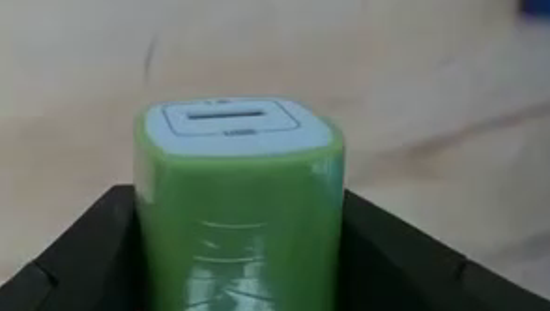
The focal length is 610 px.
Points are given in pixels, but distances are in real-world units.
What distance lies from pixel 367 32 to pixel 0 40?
127 millimetres

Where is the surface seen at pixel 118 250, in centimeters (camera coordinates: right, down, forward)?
(-2.1, 1.2, 7.8)

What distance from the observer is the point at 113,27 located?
19.8cm

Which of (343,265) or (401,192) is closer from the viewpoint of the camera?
(343,265)

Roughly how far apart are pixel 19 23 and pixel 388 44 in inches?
5.05

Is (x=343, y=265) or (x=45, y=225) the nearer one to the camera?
(x=343, y=265)

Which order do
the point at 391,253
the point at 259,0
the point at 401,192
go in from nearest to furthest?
the point at 391,253, the point at 259,0, the point at 401,192

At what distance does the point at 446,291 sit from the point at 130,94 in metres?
0.155

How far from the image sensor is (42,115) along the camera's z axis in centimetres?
20.2

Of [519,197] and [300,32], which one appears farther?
[519,197]

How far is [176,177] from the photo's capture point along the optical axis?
8.3cm

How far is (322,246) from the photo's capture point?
9.0 centimetres

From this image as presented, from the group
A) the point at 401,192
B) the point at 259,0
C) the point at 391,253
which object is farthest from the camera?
the point at 401,192

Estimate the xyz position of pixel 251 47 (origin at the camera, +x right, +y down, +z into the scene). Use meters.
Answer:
(-0.009, -0.037, 0.210)

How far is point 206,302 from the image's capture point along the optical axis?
8.7 cm

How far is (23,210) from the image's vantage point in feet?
0.687

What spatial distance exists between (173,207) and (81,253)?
0.014 meters

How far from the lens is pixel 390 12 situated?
0.217m

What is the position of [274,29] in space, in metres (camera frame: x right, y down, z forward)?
(-0.001, -0.044, 0.210)

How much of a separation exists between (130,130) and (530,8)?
146mm

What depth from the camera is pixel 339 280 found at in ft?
0.310

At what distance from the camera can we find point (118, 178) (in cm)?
21.4

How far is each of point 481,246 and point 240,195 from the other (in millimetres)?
186
